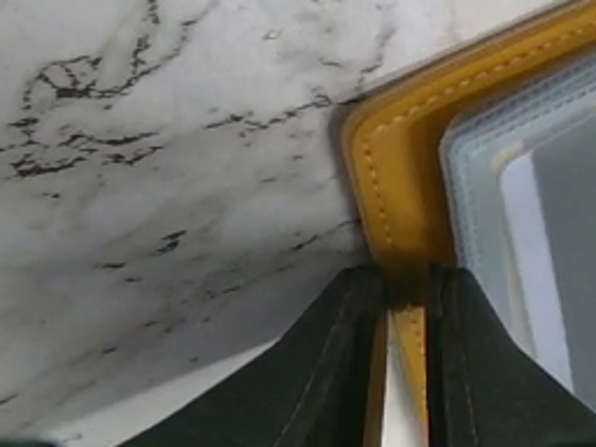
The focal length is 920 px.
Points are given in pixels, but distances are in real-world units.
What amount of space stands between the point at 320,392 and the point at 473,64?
6.1cm

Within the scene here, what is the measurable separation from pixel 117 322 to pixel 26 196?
26 millimetres

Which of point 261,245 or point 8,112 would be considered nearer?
point 8,112

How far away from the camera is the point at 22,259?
126 millimetres

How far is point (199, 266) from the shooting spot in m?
0.138

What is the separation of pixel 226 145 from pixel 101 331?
0.033 metres

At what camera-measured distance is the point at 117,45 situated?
11.4 cm

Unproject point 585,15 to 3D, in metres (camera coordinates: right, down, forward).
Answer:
(0.044, -0.032, 0.135)

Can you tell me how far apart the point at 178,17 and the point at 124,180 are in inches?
0.92

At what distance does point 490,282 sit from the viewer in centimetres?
14.6

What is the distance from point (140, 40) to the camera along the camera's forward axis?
0.114m

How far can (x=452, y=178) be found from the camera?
13.5 centimetres

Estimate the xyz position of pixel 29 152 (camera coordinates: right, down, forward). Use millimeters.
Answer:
(-32, -9, 118)

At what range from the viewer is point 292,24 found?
0.121 m

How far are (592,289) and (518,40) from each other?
0.161 feet

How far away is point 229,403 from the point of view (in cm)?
9.1

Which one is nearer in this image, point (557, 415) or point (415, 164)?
point (557, 415)

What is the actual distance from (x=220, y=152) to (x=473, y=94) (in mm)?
39

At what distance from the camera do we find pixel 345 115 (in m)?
0.133

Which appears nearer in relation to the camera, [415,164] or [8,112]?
[8,112]

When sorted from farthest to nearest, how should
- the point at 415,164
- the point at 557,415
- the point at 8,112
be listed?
1. the point at 415,164
2. the point at 8,112
3. the point at 557,415

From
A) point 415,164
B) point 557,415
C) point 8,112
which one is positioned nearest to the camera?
point 557,415

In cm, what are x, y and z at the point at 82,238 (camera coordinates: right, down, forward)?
(-2.8, 0.2, 12.8)
